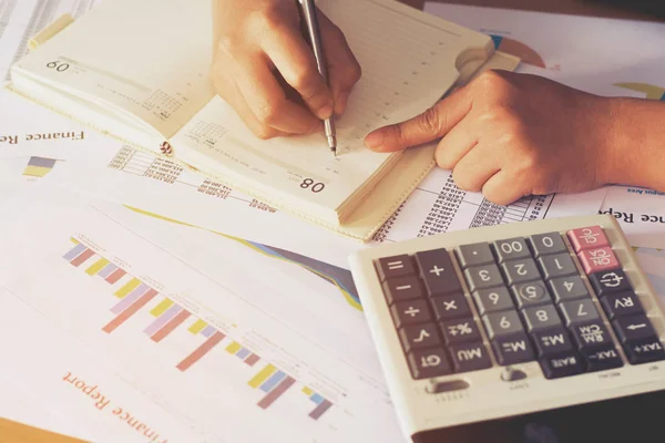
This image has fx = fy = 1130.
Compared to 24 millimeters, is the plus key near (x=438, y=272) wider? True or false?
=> false
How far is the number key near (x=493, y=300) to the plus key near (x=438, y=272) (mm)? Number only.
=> 26
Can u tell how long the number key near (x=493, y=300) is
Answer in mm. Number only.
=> 15
